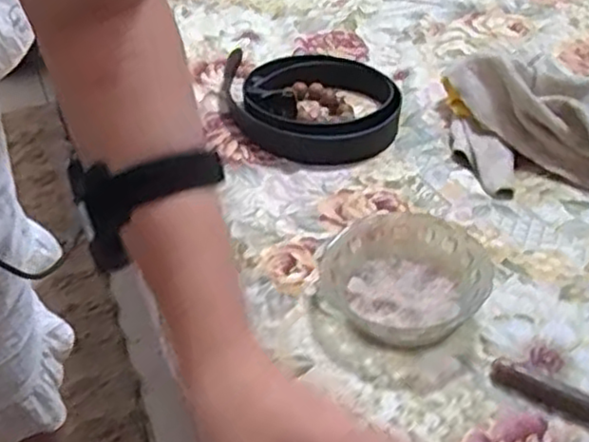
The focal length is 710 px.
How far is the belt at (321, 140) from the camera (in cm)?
81.4
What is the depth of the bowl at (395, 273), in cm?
58.2
